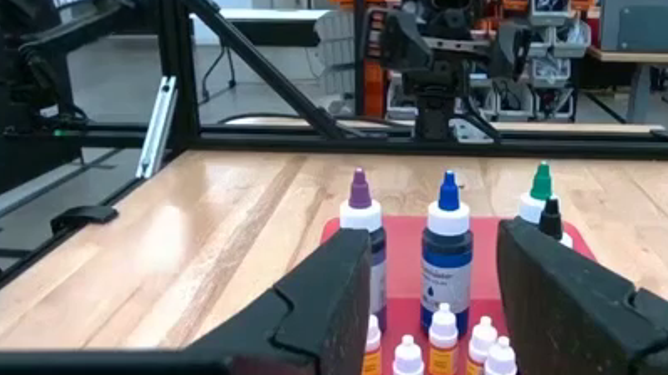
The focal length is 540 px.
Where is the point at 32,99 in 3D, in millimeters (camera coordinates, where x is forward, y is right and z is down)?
(812, -434, -129)

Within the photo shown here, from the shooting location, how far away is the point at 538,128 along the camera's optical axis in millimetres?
796

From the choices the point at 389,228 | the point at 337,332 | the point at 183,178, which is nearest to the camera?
the point at 337,332

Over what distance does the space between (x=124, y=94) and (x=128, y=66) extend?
0.394m

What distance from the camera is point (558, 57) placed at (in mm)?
2071

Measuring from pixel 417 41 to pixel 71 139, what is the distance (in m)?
0.594

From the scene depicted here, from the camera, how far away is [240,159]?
75.0 centimetres

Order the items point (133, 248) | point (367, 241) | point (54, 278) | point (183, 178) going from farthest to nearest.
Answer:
point (183, 178), point (133, 248), point (54, 278), point (367, 241)

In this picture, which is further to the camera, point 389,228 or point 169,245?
point 169,245

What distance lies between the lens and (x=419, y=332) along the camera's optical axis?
38.7 centimetres

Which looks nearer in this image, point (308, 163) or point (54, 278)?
point (54, 278)

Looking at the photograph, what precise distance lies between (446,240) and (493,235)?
0.103 metres

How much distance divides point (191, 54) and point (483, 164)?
429 mm

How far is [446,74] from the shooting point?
692 mm

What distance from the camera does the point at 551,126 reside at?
805mm

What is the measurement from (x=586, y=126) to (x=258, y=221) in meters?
0.541

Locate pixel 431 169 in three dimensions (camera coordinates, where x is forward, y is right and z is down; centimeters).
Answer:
(69.3, 12.7, -2.3)

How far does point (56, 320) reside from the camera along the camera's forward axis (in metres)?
0.423

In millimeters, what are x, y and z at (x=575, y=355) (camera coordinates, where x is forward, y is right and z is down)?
(72, 33, 23)

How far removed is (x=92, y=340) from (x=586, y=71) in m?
2.486

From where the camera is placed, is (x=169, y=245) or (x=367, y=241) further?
(x=169, y=245)

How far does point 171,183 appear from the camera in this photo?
0.679 metres

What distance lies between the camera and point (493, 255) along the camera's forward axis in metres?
0.416
